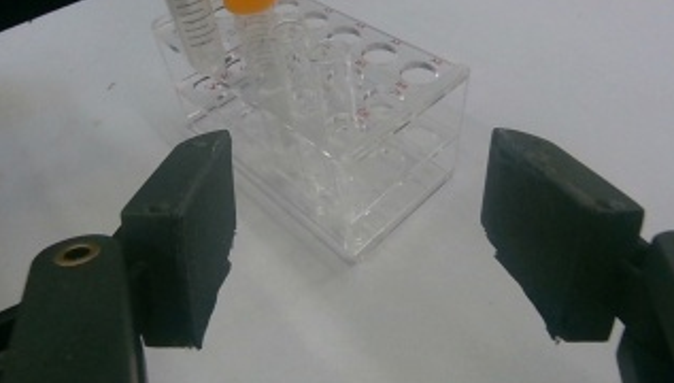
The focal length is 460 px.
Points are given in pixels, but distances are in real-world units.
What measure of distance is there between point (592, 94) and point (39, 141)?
1.188 ft

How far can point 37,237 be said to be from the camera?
25.0 cm

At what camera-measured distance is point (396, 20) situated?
0.36 m

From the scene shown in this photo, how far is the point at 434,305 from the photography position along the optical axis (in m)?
0.21

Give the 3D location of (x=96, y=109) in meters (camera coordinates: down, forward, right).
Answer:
(-0.058, 0.319, -0.170)

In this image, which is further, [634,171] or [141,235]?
[634,171]

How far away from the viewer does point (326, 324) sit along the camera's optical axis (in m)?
0.21

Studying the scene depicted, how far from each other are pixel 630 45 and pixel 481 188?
0.18 metres

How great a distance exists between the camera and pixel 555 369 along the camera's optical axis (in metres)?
0.19

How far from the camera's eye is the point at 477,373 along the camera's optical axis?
19.2 centimetres

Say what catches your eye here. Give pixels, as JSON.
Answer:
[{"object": "clear rack", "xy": [377, 162]}]

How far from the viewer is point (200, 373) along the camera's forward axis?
199mm

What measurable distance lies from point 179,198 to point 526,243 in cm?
6.0

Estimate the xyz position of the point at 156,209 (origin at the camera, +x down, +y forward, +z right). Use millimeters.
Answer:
(3, 73, -29)

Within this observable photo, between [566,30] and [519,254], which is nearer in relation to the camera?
[519,254]

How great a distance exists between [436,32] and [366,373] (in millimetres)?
258

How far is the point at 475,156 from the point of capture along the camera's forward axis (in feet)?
0.88

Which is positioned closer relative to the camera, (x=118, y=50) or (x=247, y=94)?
(x=247, y=94)
